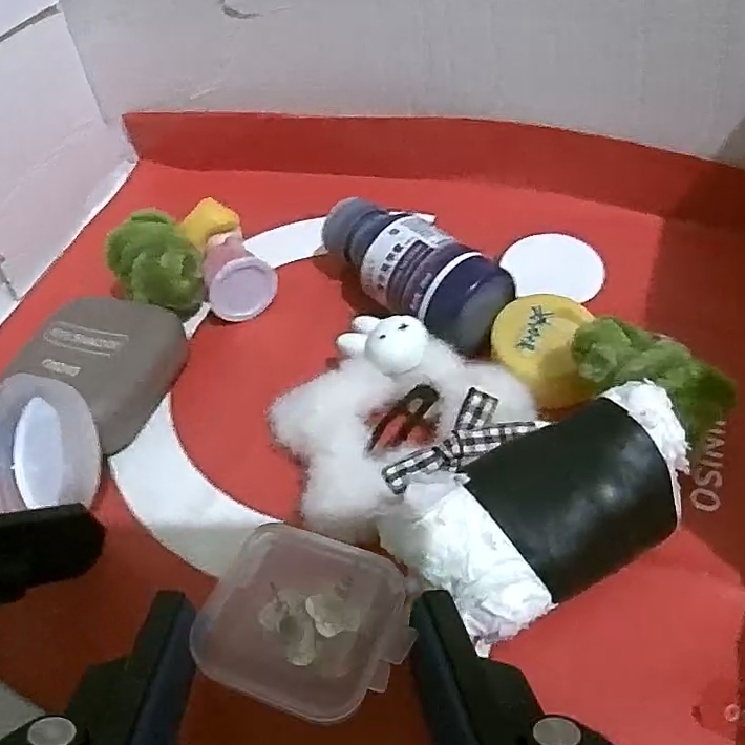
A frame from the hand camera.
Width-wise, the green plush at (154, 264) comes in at 2.4 cm.
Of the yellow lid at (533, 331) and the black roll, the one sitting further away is the yellow lid.
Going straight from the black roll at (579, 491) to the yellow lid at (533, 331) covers 5.6 cm.
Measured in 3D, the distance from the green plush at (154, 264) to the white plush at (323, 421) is 7.4 cm.
